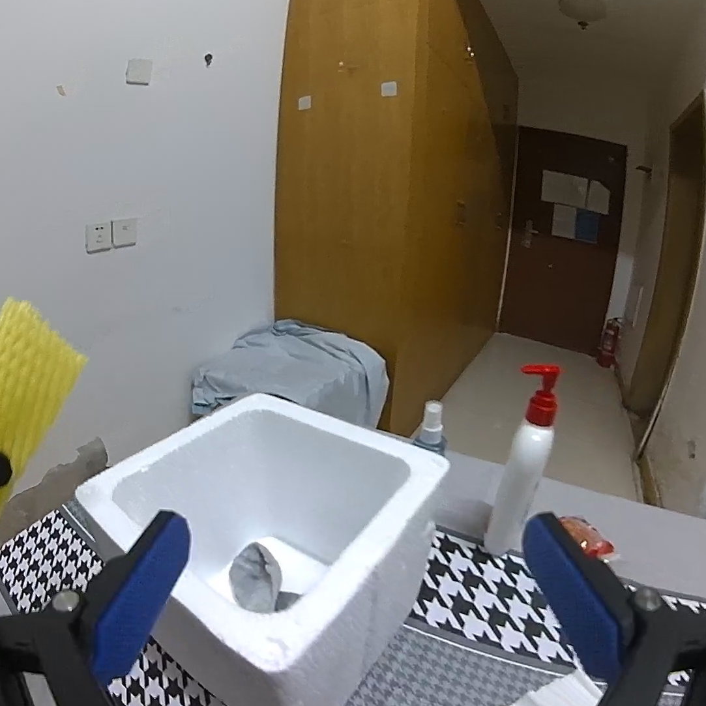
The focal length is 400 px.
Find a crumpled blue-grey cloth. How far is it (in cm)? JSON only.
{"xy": [290, 373], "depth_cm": 133.8}
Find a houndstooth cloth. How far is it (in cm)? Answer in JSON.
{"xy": [485, 602], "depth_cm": 32.7}
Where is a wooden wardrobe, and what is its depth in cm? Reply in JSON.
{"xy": [355, 184], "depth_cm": 132.1}
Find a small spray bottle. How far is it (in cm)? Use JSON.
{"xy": [430, 429], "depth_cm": 40.5}
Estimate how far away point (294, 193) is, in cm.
145.3
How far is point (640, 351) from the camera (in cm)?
224.1
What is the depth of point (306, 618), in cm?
14.7
